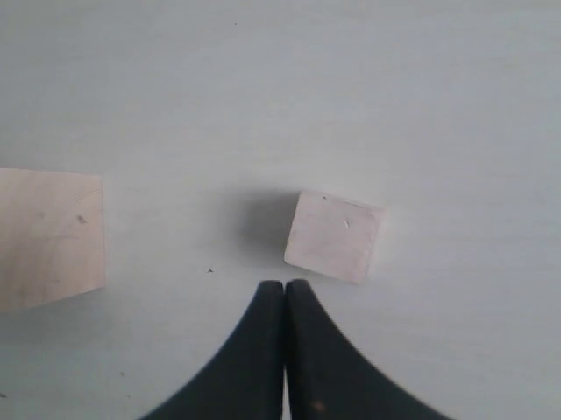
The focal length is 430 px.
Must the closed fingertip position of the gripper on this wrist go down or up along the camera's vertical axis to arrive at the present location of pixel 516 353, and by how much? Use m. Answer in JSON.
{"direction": "down", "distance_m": 0.049}

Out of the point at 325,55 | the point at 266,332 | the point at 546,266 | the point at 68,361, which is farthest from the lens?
the point at 68,361

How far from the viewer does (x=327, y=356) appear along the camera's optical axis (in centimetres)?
7.9

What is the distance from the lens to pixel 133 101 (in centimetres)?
29.8

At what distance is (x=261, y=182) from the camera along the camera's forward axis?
0.879ft

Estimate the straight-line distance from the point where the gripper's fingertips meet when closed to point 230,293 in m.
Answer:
0.16

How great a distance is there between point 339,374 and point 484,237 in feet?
0.60

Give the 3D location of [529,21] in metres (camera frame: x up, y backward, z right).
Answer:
(0.089, -0.225, 0.129)

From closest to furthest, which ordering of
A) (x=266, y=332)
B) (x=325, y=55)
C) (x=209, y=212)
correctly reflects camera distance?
(x=266, y=332) < (x=325, y=55) < (x=209, y=212)

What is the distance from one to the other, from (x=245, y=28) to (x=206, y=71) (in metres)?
0.04

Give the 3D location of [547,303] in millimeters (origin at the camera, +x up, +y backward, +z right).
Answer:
(-56, -219, 135)

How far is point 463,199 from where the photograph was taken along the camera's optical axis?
23.2 cm

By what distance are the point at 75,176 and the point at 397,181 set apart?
7.89 inches

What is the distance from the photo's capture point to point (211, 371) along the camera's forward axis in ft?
0.25

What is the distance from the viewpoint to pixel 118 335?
11.75 inches

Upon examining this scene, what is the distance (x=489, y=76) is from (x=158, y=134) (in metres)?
0.20

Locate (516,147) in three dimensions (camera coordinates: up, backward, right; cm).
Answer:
(2.4, -22.5, 12.3)

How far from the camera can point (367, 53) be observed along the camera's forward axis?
250mm

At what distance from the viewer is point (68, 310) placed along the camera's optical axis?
312 mm

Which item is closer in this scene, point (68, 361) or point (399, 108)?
point (399, 108)

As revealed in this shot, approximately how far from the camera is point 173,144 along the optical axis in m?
0.29

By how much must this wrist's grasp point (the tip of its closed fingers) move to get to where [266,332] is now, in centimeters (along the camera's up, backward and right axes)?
(0.5, 3.2, -0.4)

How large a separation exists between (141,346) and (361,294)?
154 millimetres

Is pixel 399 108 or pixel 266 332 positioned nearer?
pixel 266 332

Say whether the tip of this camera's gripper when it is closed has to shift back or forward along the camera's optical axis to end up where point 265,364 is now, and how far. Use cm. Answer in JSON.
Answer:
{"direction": "back", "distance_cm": 4.4}

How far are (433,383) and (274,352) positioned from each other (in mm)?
190

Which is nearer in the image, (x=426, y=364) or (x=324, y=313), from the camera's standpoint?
(x=324, y=313)
